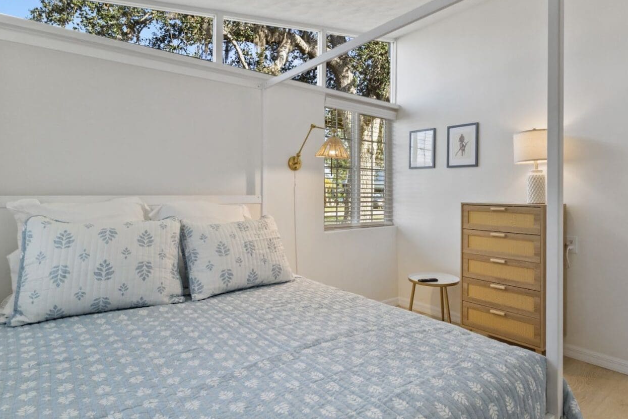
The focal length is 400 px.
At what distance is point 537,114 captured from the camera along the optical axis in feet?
9.54

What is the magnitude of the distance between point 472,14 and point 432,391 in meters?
3.37

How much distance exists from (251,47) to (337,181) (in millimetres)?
1350

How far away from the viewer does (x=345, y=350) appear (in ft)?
4.32

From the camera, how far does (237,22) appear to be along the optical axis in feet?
10.3

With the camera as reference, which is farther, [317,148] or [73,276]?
[317,148]

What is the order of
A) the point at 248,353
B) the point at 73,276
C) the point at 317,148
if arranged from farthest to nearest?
the point at 317,148 > the point at 73,276 > the point at 248,353

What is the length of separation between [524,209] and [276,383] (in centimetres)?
219

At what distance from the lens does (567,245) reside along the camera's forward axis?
8.97ft

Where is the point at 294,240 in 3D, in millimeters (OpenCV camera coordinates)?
(-149, 248, 3277)

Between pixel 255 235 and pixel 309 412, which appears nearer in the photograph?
pixel 309 412

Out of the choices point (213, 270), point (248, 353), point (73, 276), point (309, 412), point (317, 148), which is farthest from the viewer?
point (317, 148)

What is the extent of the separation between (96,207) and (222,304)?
82 centimetres

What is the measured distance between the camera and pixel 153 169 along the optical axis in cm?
259

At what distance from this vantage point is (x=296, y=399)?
1014 millimetres

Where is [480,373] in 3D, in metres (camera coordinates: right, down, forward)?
(0.49, 0.48, 1.15)

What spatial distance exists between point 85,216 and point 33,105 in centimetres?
72

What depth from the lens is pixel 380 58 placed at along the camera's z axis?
407 centimetres

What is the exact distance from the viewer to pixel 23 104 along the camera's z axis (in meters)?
2.19

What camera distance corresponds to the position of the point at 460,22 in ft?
11.3

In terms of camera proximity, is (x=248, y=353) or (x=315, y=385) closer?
(x=315, y=385)

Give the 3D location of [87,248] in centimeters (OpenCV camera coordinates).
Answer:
(-94, 16, 176)

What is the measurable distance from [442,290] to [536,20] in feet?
7.36
